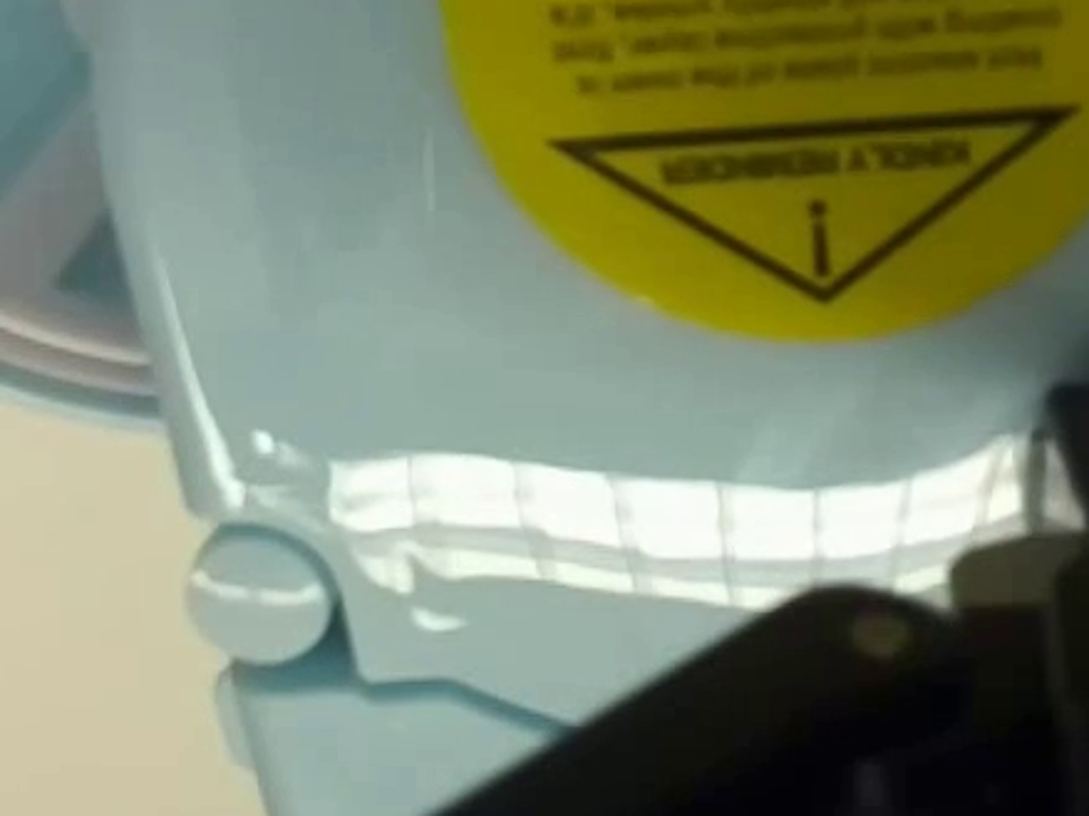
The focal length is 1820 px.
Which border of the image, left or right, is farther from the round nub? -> right
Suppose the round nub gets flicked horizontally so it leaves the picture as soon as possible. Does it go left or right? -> left
